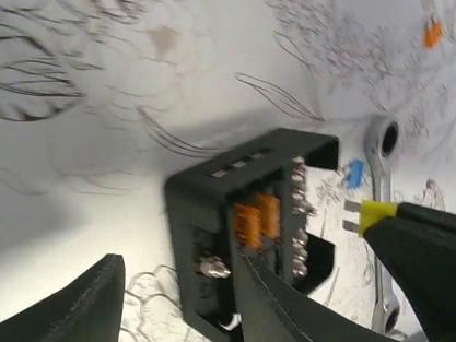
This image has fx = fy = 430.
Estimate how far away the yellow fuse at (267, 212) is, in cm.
20.4
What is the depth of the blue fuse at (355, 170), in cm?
30.1
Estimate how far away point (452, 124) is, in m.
0.405
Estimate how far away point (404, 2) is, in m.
0.281
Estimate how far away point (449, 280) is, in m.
0.142
